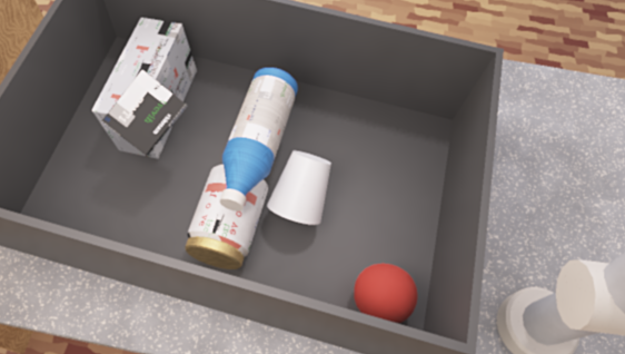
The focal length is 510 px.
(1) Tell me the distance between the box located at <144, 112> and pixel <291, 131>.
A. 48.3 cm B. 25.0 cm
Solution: B
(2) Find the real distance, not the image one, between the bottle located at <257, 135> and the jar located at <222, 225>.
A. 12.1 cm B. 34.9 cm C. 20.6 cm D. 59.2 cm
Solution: A
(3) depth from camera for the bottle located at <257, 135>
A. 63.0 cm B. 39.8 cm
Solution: A
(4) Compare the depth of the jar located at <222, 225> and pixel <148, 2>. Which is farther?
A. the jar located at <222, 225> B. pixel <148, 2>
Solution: B
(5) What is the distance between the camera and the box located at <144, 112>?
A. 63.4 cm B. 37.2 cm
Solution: A
